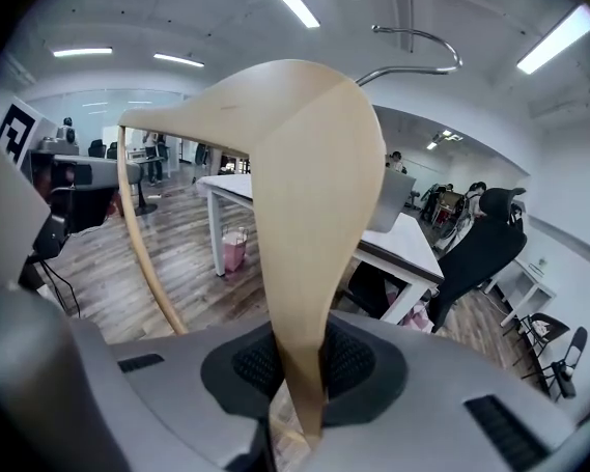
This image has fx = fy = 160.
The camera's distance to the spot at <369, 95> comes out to 2.2 m.
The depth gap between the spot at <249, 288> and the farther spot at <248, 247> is 0.5 m.
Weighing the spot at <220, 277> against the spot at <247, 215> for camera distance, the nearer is the spot at <220, 277>.
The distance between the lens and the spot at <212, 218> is 1.0 m.
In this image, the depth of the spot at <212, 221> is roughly 1.0 m.
